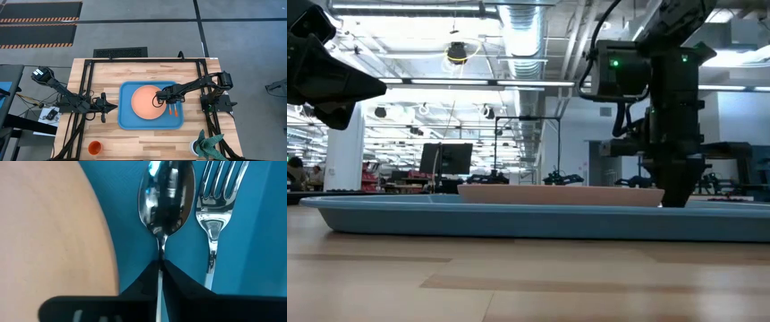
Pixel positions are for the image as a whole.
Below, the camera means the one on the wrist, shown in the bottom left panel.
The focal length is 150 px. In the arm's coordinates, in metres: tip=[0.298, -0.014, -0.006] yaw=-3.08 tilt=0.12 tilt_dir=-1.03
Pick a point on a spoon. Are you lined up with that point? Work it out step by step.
Spoon: pixel (165, 201)
Spot straight below the gripper: (158, 266)
Offset right in the picture ≈ 0.004 m
Offset up in the picture ≈ 0.048 m
Picture right, in the arm's axes = (cos(yaw), sin(yaw)) = (cos(-3.08), sin(-3.08)) = (-0.998, -0.062)
Picture up, in the arm's axes = (-sin(yaw), cos(yaw)) = (0.062, -0.998)
Move = offset right × picture right + offset up × picture up = 0.004 × (-0.998, -0.062) + 0.048 × (0.062, -0.998) = (-0.001, -0.048) m
New position = tip + move = (0.298, -0.014) + (-0.001, -0.048) = (0.297, -0.062) m
Distance to move = √((-0.001)² + (-0.048)²) = 0.048 m
Lined up (within 0.02 m)? 0.048 ≥ 0.02, so no
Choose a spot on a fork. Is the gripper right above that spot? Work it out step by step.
Fork: pixel (214, 210)
Spot straight below the gripper: (158, 266)
Offset right in the picture ≈ 0.037 m
Offset up in the picture ≈ 0.042 m
Picture right, in the arm's axes = (cos(yaw), sin(yaw)) = (cos(-3.08), sin(-3.08)) = (-0.998, -0.062)
Picture up, in the arm's axes = (-sin(yaw), cos(yaw)) = (0.062, -0.998)
Move = offset right × picture right + offset up × picture up = 0.037 × (-0.998, -0.062) + 0.042 × (0.062, -0.998) = (-0.034, -0.044) m
New position = tip + move = (0.298, -0.014) + (-0.034, -0.044) = (0.264, -0.058) m
Distance to move = √((-0.034)² + (-0.044)²) = 0.056 m
Lined up (within 0.02 m)? 0.056 ≥ 0.02, so no
